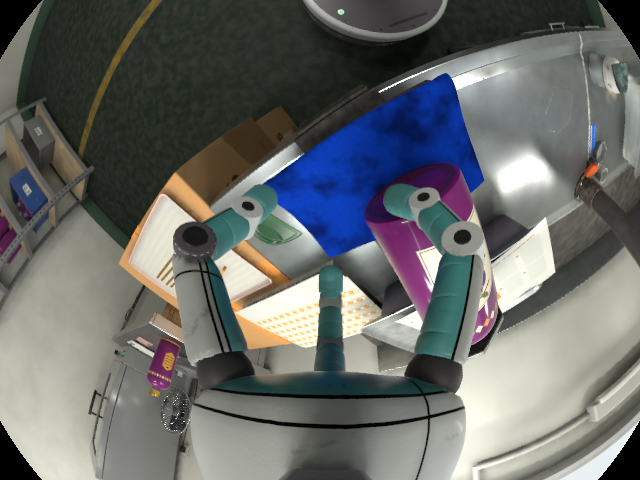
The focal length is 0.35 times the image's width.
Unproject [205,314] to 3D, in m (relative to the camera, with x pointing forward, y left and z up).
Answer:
(0.049, 0.029, -0.019)

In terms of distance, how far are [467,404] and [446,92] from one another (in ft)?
2.213

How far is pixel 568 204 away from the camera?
0.250 meters

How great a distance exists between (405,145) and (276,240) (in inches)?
9.57

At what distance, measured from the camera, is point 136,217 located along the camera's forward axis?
4.287 ft

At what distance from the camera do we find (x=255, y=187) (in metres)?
0.099

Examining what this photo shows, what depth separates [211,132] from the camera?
0.934m

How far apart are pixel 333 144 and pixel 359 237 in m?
0.095

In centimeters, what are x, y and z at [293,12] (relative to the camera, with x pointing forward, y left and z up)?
(56.0, 10.9, 93.5)

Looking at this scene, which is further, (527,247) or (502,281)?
(502,281)

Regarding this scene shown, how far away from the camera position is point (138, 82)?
0.682 metres

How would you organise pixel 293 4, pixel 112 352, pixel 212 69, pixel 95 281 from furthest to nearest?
pixel 95 281 → pixel 112 352 → pixel 212 69 → pixel 293 4

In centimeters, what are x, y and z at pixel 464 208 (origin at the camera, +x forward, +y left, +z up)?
(11.7, -9.0, 2.0)

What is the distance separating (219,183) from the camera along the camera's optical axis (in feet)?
1.141

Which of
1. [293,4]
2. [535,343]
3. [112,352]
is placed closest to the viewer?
[535,343]

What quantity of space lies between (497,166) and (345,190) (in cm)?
24.7

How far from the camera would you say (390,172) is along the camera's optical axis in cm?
18.1

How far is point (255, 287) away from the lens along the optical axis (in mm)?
430

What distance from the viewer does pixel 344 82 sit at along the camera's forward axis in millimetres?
781

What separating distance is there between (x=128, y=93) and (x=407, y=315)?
1.592 metres

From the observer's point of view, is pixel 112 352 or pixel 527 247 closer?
pixel 527 247

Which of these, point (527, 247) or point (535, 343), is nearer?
point (527, 247)
